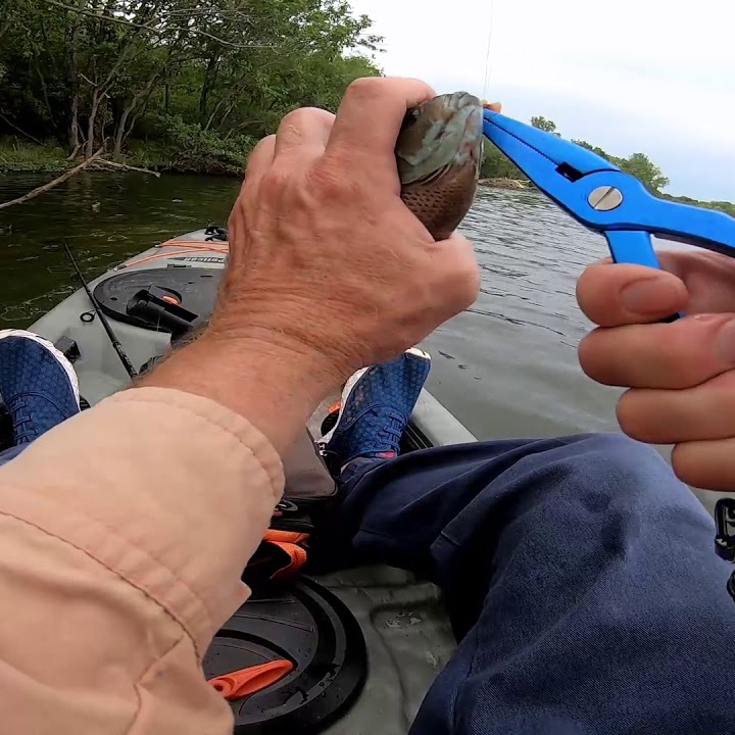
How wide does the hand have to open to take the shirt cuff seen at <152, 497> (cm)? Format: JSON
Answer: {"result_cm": 10.5}
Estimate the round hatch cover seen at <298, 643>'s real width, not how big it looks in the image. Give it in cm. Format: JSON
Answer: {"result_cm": 17.1}
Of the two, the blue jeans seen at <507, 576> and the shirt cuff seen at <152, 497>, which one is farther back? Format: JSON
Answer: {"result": "blue jeans"}
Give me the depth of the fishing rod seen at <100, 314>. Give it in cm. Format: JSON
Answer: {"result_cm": 152.4}
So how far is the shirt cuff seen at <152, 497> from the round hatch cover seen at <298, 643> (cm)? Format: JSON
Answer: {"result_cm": 48.2}
